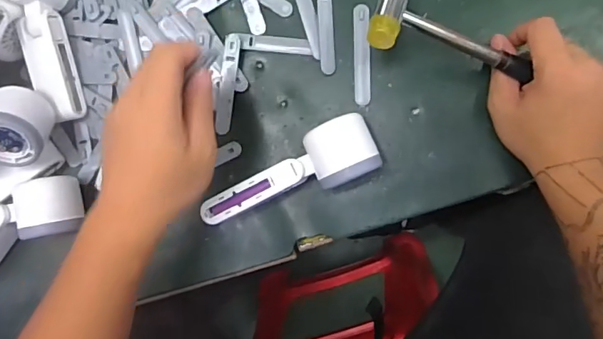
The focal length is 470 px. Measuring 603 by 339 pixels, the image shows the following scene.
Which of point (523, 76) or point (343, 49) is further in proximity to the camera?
point (343, 49)

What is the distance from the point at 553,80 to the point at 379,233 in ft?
2.814

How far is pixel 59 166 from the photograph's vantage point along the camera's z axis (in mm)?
483

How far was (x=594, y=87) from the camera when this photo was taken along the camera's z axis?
365mm

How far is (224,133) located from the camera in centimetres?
46.4

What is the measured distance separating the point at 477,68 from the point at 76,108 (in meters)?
0.383

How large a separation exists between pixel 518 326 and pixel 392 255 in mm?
551

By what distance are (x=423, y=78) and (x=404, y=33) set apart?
4.6cm

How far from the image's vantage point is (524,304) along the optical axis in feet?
1.736

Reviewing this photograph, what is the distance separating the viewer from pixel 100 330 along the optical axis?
1.079ft

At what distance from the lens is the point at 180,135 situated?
1.103ft

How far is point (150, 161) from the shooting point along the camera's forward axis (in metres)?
0.331

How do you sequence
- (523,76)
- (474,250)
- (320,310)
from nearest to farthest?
1. (523,76)
2. (474,250)
3. (320,310)

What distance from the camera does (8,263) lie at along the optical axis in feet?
1.669

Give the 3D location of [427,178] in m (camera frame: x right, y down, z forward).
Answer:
(0.118, 0.008, 0.445)

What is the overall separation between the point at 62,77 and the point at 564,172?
1.507 ft

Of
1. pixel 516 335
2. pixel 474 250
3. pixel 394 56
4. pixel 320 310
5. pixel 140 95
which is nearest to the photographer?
pixel 140 95

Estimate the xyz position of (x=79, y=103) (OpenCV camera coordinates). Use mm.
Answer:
(-220, -66, 466)

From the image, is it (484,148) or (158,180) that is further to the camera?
(484,148)

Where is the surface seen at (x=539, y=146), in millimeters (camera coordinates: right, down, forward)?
(194, -19, 386)

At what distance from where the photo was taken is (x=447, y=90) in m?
0.438

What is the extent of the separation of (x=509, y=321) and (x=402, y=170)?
0.239m

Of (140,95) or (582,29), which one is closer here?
(140,95)
